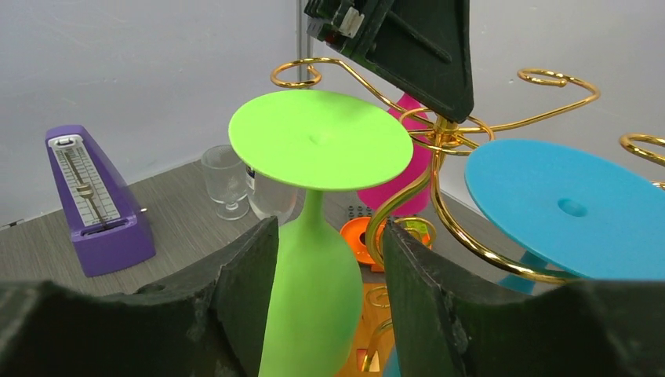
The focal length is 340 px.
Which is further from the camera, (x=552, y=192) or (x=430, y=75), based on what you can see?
(x=430, y=75)

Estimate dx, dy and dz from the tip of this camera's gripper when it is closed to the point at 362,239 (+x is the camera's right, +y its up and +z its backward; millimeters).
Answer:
(48, -63, -389)

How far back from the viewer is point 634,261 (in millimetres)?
94

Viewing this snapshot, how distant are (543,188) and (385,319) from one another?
356mm

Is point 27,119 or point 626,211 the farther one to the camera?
point 27,119

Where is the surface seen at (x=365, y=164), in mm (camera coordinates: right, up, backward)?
(12, 9, -127)

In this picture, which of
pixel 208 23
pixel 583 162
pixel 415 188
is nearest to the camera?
pixel 583 162

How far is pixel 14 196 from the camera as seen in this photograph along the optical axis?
1.935ft

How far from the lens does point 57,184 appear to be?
0.415 meters

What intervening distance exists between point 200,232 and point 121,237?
11.6cm

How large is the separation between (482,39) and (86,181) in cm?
60.2

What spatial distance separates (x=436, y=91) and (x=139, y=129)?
67.2 cm

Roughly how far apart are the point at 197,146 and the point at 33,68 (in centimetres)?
31.2

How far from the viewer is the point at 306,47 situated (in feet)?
2.690

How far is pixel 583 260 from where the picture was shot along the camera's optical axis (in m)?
0.094

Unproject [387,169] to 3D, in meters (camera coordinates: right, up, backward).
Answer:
(0.020, 0.008, -0.126)

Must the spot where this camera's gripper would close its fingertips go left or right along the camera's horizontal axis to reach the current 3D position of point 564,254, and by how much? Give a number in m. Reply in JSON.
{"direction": "right", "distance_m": 0.069}

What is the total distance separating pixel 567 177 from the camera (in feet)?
0.409

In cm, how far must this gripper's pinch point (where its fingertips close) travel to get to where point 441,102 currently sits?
9.3

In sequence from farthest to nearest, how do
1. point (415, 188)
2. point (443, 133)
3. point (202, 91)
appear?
point (202, 91) > point (415, 188) > point (443, 133)

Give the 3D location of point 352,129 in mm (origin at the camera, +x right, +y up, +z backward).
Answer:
(8, 26, -145)

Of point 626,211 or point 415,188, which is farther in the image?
point 415,188

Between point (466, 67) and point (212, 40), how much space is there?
64.4cm

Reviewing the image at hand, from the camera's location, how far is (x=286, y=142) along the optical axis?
0.433 ft

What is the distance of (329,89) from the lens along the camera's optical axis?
0.843 metres

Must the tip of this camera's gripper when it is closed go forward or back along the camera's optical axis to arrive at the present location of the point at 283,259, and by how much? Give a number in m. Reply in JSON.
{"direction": "forward", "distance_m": 0.028}

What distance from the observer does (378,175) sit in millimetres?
123
